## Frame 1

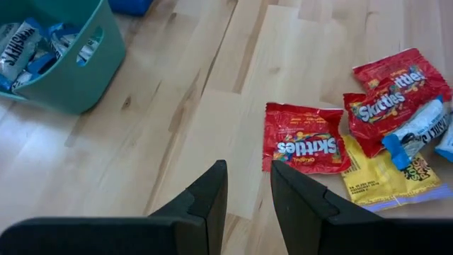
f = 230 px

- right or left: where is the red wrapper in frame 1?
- right
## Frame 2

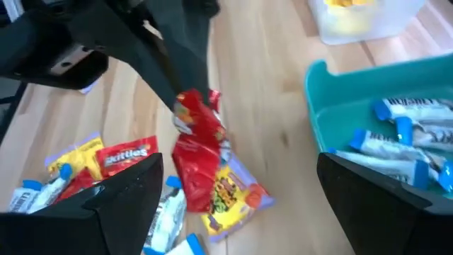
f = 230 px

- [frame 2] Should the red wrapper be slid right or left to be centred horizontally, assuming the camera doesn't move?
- right
